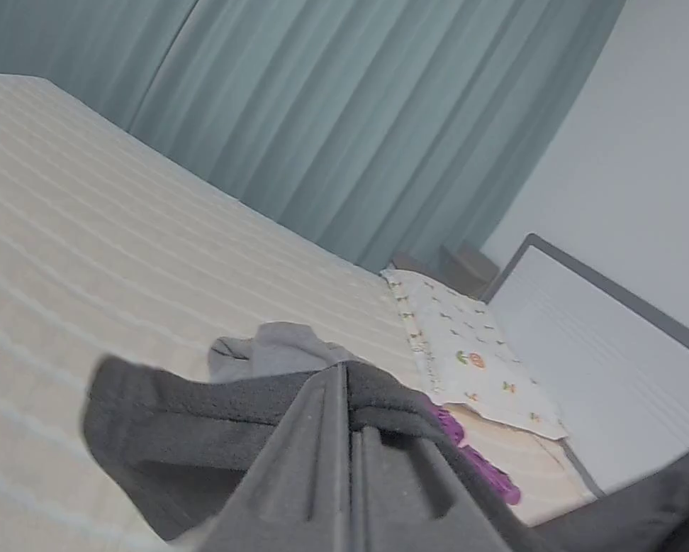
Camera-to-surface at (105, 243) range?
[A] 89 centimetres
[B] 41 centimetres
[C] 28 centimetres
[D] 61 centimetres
D

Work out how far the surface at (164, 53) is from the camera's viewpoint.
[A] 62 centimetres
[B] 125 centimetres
B

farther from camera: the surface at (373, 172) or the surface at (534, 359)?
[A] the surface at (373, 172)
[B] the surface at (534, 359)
A

